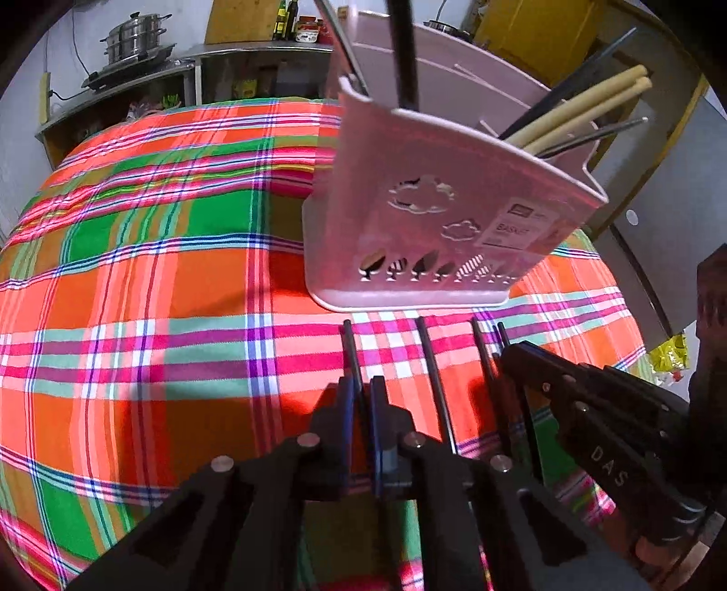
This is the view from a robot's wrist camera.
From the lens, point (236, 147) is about 206 mm away.
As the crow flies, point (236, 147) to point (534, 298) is 288 mm.
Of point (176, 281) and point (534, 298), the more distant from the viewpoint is point (534, 298).
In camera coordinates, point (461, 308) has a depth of 167 mm.
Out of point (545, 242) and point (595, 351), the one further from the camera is point (595, 351).
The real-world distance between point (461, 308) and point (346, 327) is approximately 75 mm.
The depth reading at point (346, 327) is 142 mm.
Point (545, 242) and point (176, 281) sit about 203 mm from each other.
